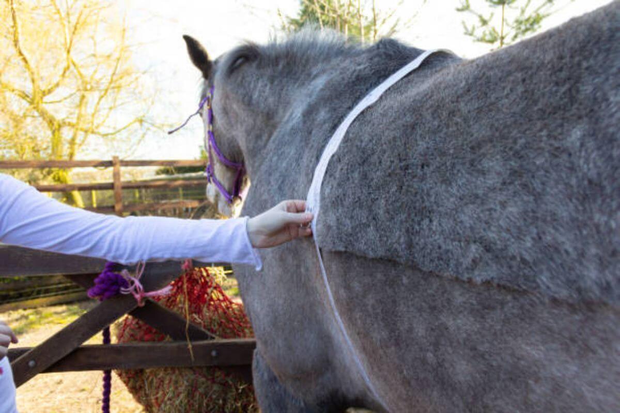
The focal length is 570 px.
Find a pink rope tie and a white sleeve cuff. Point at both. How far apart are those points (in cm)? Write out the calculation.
Pink rope tie: pixel (138, 286), depth ≈ 181.2 cm
White sleeve cuff: pixel (251, 248), depth ≈ 116.8 cm
Offset across the image ≈ 45.8 cm
Depth offset = 181.2 - 116.8 = 64.4 cm
Straight-line distance = √(offset across the image² + depth offset²) = √(45.8² + 64.4²) = 79.0 cm
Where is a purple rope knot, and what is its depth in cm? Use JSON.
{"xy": [108, 283], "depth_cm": 182.4}
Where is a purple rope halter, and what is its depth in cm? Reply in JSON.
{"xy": [217, 152], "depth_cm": 186.1}
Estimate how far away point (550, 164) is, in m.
0.857
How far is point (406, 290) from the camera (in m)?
0.992
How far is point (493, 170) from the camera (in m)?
0.898
